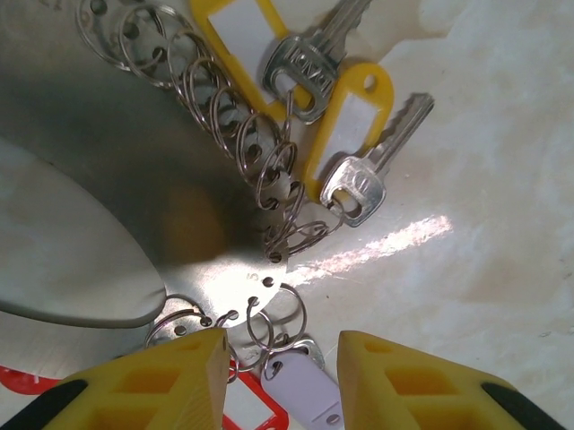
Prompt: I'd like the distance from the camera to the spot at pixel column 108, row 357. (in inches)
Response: 5.0

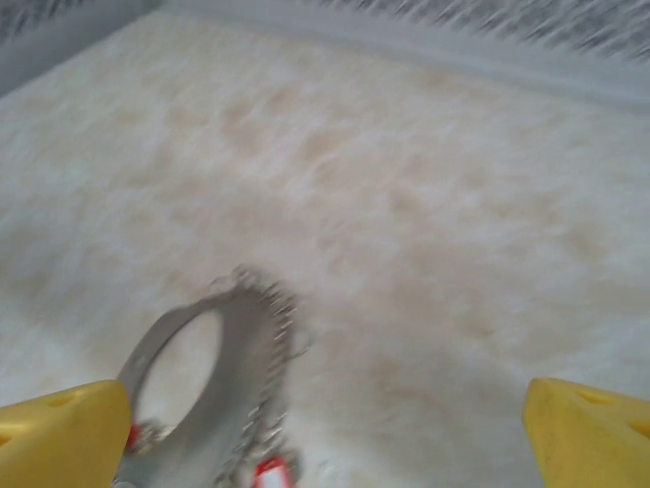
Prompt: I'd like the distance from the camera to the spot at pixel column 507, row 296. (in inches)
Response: 12.7

